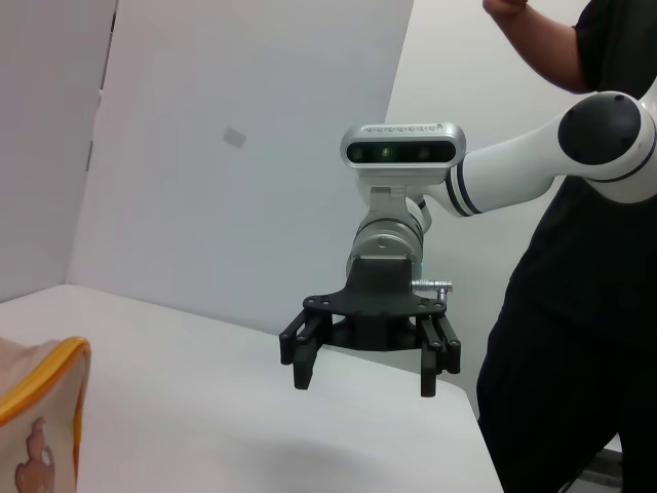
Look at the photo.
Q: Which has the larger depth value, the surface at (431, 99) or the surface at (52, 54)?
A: The surface at (431, 99)
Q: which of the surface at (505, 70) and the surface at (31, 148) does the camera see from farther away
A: The surface at (505, 70)
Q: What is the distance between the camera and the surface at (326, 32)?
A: ~0.828 metres
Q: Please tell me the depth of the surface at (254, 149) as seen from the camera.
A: ~0.850 metres
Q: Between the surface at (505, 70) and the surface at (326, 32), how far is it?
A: ~0.852 metres
